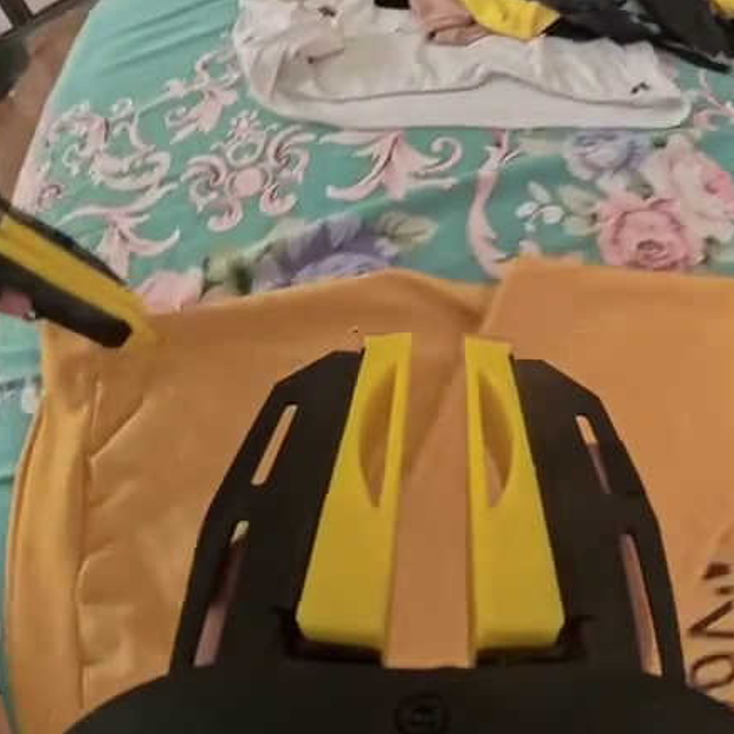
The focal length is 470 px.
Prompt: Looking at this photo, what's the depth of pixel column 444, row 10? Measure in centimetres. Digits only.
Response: 38.8

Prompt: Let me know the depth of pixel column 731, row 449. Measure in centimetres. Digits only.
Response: 21.5

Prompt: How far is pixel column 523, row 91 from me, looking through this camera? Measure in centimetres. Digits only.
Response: 33.5

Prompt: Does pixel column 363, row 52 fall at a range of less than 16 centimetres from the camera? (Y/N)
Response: N

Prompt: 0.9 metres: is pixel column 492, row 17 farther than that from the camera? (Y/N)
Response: N

